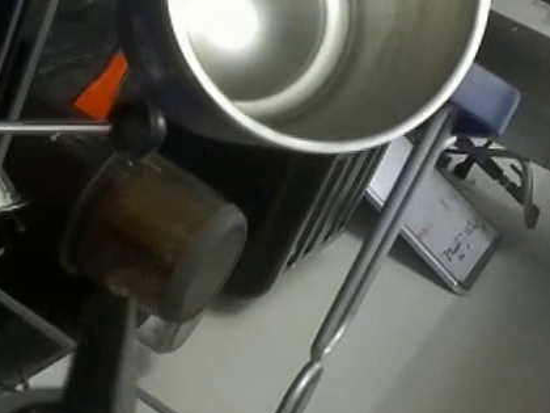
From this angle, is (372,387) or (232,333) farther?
(372,387)

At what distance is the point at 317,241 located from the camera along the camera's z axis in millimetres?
1098

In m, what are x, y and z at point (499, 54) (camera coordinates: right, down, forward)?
(0.336, -0.229, 1.468)

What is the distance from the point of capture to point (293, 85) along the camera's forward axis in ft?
1.075

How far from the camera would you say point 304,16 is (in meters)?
0.332

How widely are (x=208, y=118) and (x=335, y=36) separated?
2.95 inches

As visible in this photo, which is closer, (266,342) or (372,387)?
(266,342)

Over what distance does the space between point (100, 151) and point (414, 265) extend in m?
0.726

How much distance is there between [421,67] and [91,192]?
0.449 m

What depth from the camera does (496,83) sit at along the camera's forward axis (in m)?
0.279

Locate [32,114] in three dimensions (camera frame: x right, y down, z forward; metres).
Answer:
(-0.180, -0.068, 0.703)

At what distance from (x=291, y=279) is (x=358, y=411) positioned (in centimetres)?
16.9

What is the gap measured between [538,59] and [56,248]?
0.962 meters

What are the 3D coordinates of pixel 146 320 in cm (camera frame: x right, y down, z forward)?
(-10.0, 8.8, 73.6)

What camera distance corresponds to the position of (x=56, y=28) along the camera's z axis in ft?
2.385

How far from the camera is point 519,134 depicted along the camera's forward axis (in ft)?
4.918

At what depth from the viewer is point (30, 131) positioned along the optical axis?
0.325 m

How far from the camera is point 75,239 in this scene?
2.290 feet

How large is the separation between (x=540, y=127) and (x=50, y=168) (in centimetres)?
98.3

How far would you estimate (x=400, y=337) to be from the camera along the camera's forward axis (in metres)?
1.176
